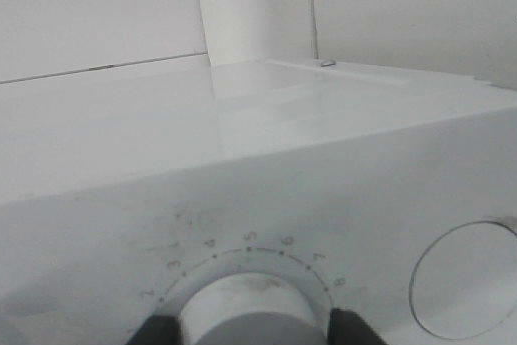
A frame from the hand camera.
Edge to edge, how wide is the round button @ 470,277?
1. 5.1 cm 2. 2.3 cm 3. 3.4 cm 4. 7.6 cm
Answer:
3
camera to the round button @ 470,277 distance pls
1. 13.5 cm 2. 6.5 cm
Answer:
1
